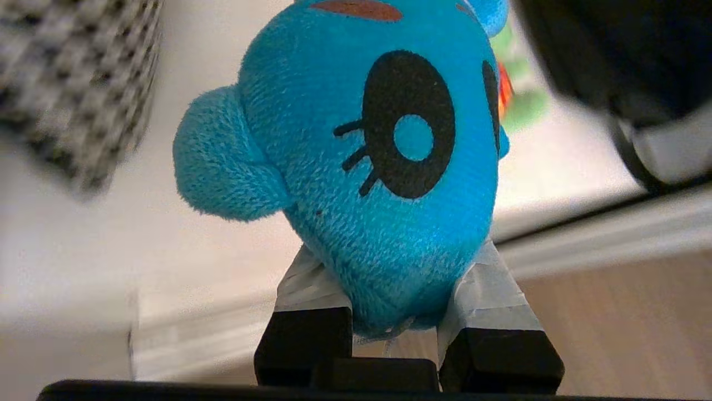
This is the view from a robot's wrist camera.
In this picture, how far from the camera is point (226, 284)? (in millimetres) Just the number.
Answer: 270
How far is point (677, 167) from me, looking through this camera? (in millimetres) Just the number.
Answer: 486
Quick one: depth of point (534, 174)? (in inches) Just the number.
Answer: 17.3
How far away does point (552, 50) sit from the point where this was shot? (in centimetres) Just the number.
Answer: 49.0
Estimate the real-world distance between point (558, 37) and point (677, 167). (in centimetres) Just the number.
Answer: 23.9
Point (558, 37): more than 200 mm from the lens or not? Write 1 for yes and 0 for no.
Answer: 1
